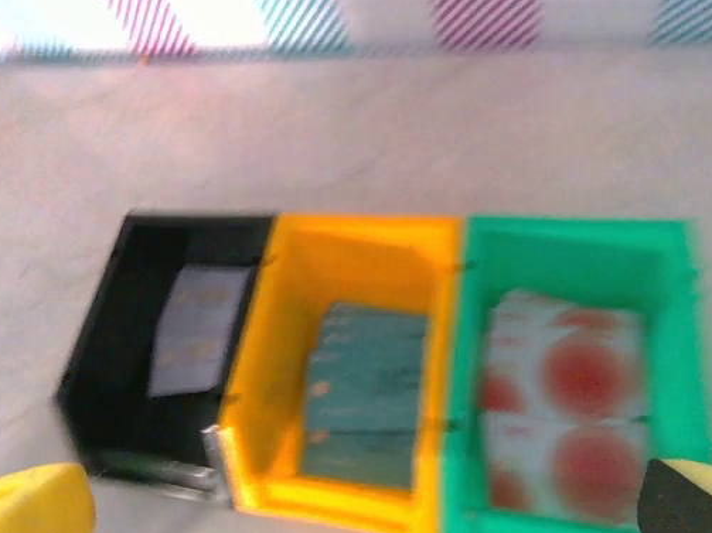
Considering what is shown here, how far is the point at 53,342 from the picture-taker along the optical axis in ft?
1.526

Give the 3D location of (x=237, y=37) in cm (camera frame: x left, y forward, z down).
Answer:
(12.1, 56.9, -23.2)

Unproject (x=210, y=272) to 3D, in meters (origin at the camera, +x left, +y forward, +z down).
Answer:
(0.114, 0.436, 0.005)

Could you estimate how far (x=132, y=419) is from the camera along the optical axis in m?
0.394

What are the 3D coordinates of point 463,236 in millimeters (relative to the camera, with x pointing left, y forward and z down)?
(-62, 322, -17)

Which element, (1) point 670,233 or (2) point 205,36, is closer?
(1) point 670,233

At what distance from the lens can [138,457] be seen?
0.351 metres

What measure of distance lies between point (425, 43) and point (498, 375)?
12.65 inches

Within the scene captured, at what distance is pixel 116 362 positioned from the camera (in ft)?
1.273

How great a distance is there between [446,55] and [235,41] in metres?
0.223

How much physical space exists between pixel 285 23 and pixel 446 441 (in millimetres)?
429

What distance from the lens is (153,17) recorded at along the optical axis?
57.9 centimetres

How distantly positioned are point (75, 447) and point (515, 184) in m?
0.358

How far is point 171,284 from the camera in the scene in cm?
43.9

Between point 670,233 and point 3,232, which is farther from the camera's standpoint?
point 3,232

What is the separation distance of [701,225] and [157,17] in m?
0.534

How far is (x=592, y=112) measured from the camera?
43.2 centimetres

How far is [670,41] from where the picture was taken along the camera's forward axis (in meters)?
0.449

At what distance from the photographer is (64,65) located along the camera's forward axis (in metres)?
0.649

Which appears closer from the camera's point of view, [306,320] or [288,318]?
[288,318]

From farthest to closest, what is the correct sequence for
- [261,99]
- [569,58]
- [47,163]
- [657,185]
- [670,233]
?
[47,163] → [261,99] → [569,58] → [657,185] → [670,233]

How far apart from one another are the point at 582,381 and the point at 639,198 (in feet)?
0.469

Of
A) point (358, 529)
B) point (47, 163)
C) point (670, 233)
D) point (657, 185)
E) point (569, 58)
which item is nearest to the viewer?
point (670, 233)
